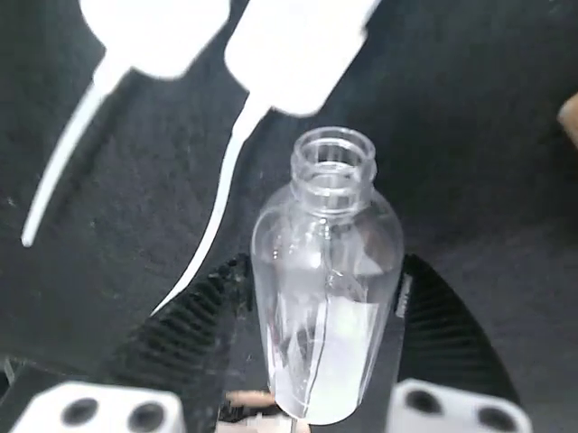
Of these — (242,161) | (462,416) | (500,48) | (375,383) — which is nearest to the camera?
(462,416)

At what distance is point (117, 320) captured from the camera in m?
0.211

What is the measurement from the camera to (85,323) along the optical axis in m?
0.218

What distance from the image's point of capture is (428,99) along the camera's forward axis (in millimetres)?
107

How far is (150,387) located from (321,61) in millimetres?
82

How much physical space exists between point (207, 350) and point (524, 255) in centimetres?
10.8

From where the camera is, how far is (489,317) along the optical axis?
0.166 meters

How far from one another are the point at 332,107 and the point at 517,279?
0.094 metres

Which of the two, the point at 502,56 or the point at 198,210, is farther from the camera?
the point at 198,210

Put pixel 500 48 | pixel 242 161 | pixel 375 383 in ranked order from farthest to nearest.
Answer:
pixel 375 383 → pixel 242 161 → pixel 500 48

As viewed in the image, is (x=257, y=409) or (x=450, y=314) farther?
(x=257, y=409)

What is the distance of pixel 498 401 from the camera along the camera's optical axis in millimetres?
76

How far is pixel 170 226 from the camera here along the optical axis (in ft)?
0.506

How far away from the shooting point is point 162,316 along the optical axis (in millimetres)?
102

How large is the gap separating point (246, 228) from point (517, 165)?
0.088 m

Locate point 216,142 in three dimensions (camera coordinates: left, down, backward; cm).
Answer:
(2.1, -2.1, -12.7)

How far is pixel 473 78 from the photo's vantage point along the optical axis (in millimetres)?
101

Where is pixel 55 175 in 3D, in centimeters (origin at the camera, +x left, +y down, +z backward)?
(7.9, -1.2, -14.3)

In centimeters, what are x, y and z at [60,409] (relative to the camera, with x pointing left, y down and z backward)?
(4.0, 3.6, -7.4)

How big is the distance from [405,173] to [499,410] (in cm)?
6.8

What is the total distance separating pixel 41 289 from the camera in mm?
197

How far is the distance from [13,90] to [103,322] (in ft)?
0.435

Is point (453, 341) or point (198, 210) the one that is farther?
point (198, 210)
